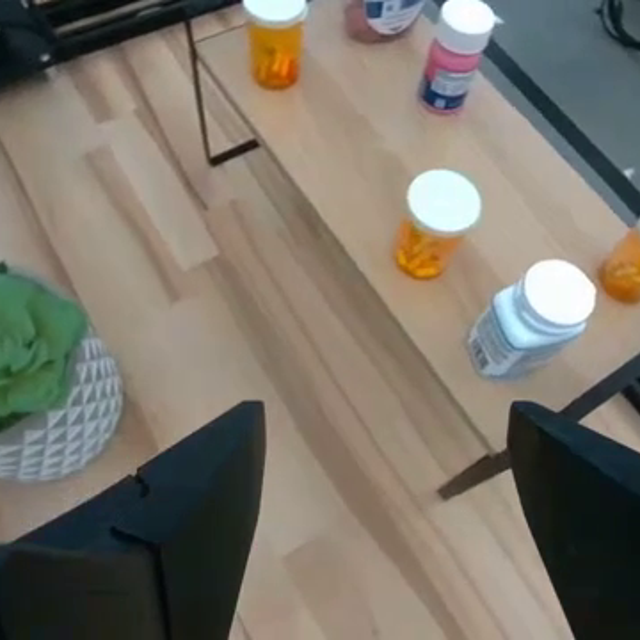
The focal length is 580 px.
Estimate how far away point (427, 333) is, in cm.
38.3
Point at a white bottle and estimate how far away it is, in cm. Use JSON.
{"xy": [534, 319], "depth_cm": 30.8}
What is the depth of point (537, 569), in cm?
46.7
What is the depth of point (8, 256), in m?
0.540
